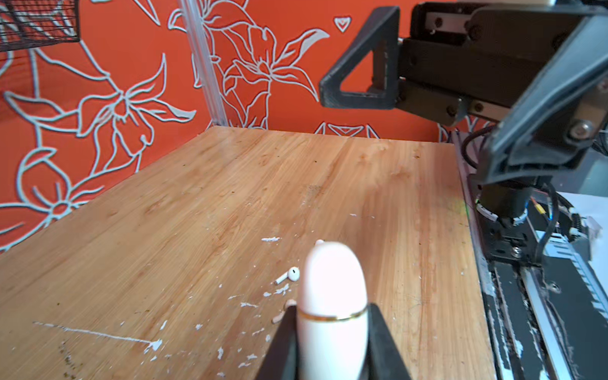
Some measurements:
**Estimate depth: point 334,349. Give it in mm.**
70 millimeters.

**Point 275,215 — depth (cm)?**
45.8 centimeters.

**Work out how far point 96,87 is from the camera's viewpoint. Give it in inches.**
22.9 inches.

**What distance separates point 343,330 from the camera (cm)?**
7.1 centimeters.

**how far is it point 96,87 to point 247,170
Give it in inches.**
13.9 inches.

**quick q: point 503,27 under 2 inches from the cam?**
No.

